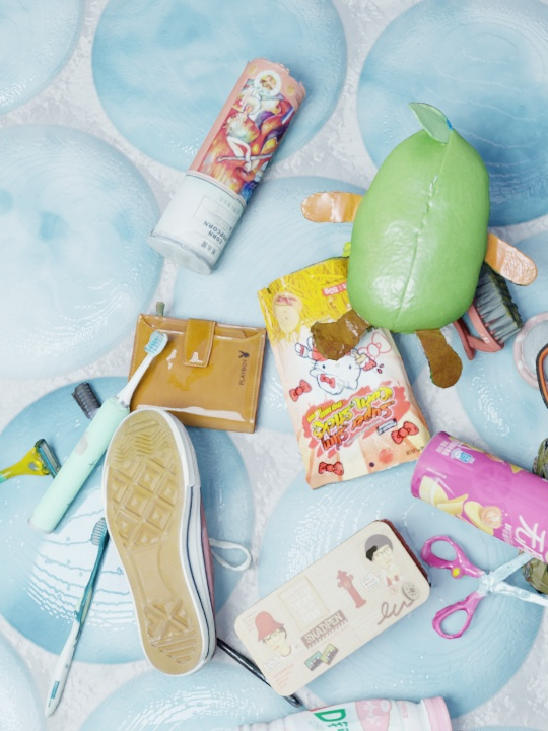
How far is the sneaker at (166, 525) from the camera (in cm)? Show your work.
Edges: (139, 408), (180, 675)
Physical size across the line of sight ≈ 25.0 cm
Size in the image = sqrt((180 - 139)^2 + (675 - 408)^2) = 270 px
Focal length ≈ 930 px
Distance from the camera = focal length * physical size / size in the image = 930 * 25.0 / 270 = 86.1 cm
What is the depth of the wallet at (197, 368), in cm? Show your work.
Edges: (131, 359), (261, 380)
Physical size across the line of sight ≈ 13.0 cm
Size in the image = sqrt((261 - 131)^2 + (380 - 359)^2) = 132 px
Distance from the camera = focal length * physical size / size in the image = 930 * 13.0 / 132 = 91.6 cm
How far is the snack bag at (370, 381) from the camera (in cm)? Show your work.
Edges: (305, 267), (373, 473)
Physical size across the line of sight ≈ 21.0 cm
Size in the image = sqrt((373 - 305)^2 + (473 - 267)^2) = 217 px
Distance from the camera = focal length * physical size / size in the image = 930 * 21.0 / 217 = 90.0 cm
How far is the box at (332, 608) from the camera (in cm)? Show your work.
Edges: (255, 663), (413, 553)
Physical size across the line of sight ≈ 17.8 cm
Size in the image = sqrt((413 - 255)^2 + (663 - 553)^2) = 193 px
Distance from the camera = focal length * physical size / size in the image = 930 * 17.8 / 193 = 85.8 cm
